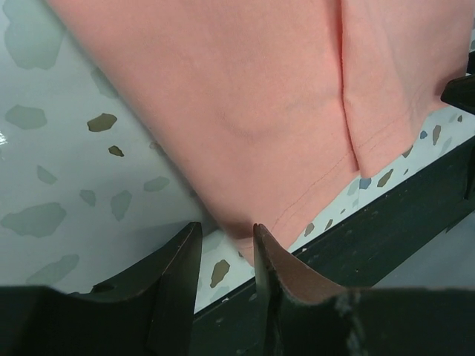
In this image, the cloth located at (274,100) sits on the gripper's right.
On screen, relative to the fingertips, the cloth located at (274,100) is higher.
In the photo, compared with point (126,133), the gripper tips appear lower.
